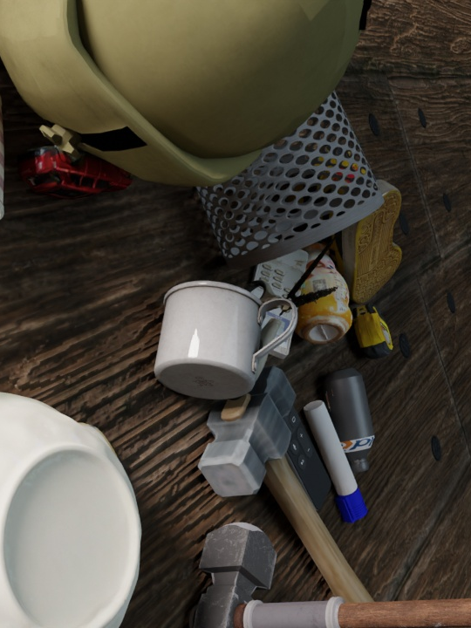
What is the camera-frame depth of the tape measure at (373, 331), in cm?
96.9
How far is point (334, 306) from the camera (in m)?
0.82
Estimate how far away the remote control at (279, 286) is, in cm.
79.2
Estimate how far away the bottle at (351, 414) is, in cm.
86.3
